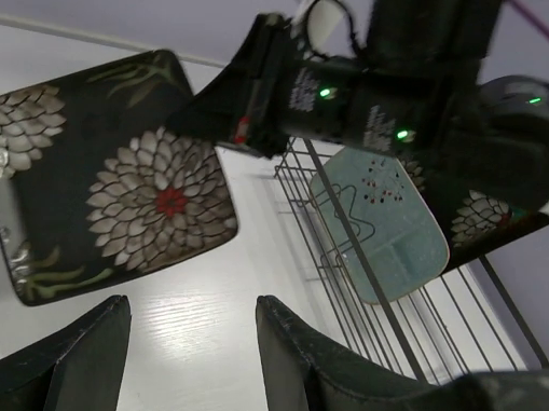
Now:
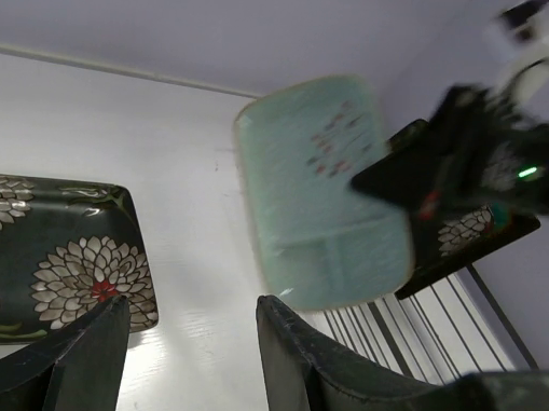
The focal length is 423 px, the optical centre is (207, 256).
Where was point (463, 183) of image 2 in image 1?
moved
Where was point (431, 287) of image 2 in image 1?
[442, 278]
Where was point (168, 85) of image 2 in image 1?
hidden
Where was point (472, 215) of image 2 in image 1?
[488, 205]
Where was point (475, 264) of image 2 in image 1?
[488, 257]
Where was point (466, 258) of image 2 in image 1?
[479, 249]
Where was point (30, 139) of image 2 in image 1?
hidden
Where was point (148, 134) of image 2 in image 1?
hidden
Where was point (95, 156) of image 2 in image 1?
hidden
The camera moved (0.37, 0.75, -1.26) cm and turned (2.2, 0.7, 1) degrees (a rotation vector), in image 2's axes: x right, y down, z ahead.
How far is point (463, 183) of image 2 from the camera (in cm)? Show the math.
Same point in image 1: it moved, so can't triangulate
Depth by eye ≈ 30.5 cm
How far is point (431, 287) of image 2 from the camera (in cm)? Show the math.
Same point in image 1: (442, 278)
Lens distortion: small
Without the rotation = (442, 278) rotated by (-2.2, -0.7, -1) degrees = (436, 290)
Parallax in x = 436 - 431 = 5 px, too small to triangulate
Depth by eye ≈ 74.2 cm
